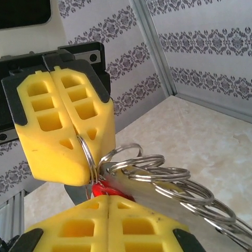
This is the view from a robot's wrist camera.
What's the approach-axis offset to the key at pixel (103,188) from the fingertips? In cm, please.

Around 0.8 centimetres.

